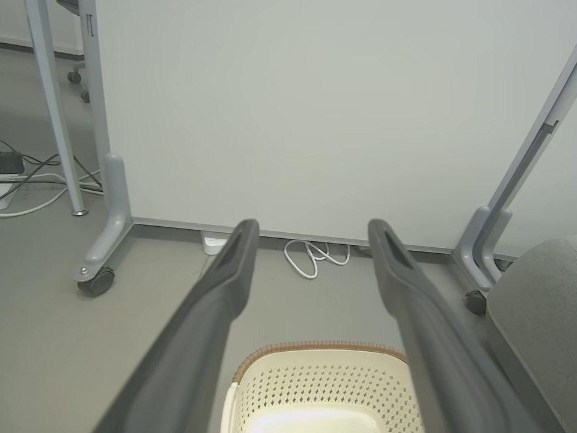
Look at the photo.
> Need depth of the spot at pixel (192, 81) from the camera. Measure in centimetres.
59.4 cm
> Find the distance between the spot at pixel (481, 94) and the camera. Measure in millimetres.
598 mm
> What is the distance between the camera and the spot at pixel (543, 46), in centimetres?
53.8 cm
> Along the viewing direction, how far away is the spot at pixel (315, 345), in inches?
17.8 in
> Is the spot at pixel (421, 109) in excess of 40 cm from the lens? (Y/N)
Y
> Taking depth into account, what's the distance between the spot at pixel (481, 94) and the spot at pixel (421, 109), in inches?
5.5 in
